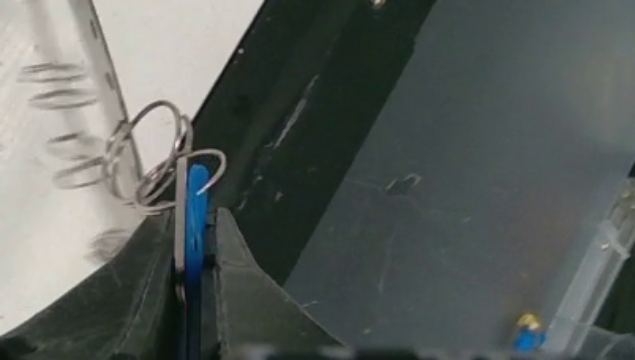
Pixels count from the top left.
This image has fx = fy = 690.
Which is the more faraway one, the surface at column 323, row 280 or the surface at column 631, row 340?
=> The surface at column 631, row 340.
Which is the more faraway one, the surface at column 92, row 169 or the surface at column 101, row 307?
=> The surface at column 92, row 169.
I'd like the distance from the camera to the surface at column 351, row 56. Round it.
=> About 49 centimeters.
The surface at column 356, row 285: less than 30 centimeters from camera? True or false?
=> False.
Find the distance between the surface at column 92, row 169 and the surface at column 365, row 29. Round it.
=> About 22 centimeters.
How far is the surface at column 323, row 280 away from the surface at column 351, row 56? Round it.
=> About 17 centimeters.
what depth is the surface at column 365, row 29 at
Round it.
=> About 49 centimeters.
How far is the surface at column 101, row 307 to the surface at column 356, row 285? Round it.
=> About 48 centimeters.
